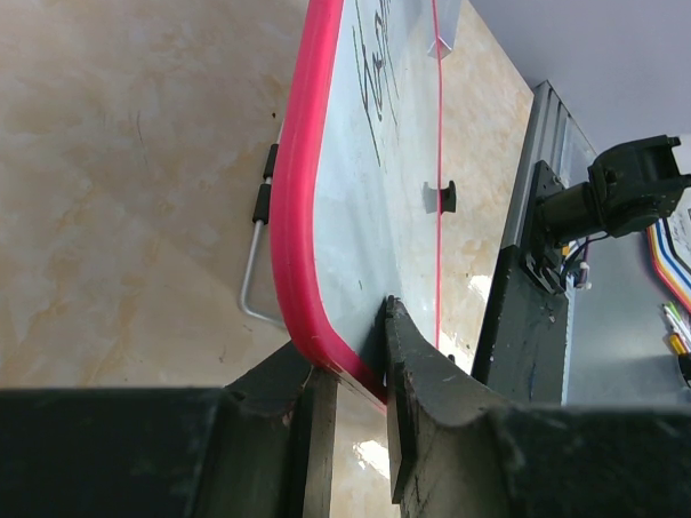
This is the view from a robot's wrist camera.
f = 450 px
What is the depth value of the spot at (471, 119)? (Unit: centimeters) That's 51.4 cm.
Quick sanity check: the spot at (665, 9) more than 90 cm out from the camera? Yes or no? no
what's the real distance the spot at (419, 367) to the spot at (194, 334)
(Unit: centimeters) 17.3 cm
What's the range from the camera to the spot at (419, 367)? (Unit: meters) That's 0.090 m.
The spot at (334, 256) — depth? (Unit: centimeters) Around 8.5 cm.
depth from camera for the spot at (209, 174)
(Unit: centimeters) The spot at (209, 174) sits about 26.7 cm away.
